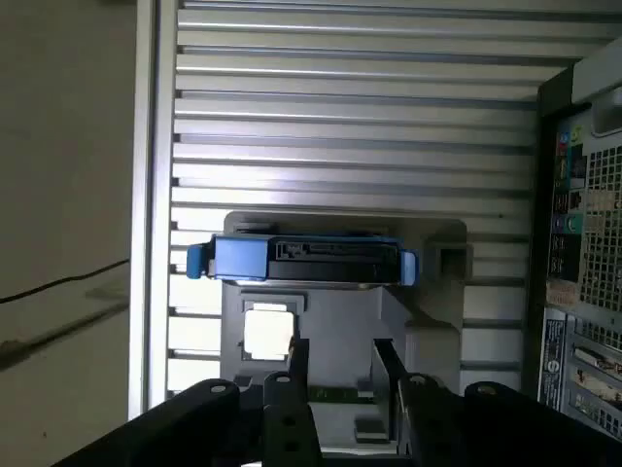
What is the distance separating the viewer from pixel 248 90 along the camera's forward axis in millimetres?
347

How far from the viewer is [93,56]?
117.5 centimetres

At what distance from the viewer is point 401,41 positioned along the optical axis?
1.118 ft

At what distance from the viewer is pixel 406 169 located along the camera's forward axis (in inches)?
13.58

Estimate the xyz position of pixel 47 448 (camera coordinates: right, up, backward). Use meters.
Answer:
(-0.841, -0.666, -1.214)

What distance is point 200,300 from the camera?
0.352 metres

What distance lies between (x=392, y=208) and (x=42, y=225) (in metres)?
1.236

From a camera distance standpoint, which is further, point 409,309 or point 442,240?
point 442,240

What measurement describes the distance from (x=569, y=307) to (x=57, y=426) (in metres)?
1.460

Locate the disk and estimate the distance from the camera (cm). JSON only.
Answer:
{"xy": [305, 261], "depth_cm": 19.5}

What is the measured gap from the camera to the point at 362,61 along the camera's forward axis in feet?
1.123

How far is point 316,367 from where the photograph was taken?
345 mm

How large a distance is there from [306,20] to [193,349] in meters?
0.316

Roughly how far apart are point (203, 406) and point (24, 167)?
141.4cm

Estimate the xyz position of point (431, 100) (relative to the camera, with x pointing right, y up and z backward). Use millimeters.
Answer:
(108, 123, -342)

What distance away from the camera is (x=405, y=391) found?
0.109 metres

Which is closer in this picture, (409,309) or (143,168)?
(409,309)
